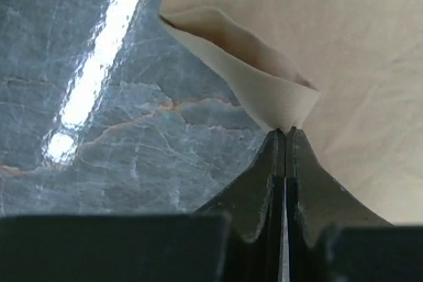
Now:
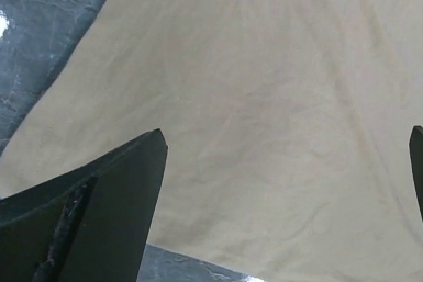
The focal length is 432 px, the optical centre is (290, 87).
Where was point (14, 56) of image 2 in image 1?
[80, 39]
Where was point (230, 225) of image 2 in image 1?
hidden
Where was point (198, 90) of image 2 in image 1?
[322, 61]
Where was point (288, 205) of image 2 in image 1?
out of view
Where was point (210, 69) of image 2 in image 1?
[338, 30]
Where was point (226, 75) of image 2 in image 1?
[362, 36]
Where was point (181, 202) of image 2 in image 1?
hidden
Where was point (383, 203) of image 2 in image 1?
out of view
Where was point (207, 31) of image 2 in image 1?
out of view
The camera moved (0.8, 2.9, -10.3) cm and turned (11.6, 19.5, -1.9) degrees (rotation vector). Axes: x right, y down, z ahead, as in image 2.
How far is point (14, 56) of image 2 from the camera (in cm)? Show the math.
Match in image 1: (80, 39)
Lens distortion: small
With the camera's turn undone = (80, 39) rotated by (-11.6, -19.5, 1.9) degrees = (-146, 115)
Shift in x = -146 - 14 = -160 px
Pixels from centre = -146 - 290 = -436 px
Depth = (focal length × move right - pixels from centre × move ahead) / shift = (432 × 0.8 - (-436) × (-10.3)) / (-160) = (345.6 - 4490.8) / (-160) = -4145.2 / (-160) = 25.9 cm
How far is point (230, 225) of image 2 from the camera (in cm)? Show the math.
Match in image 1: hidden, so can't triangulate
Estimated depth ≈ 33.7 cm
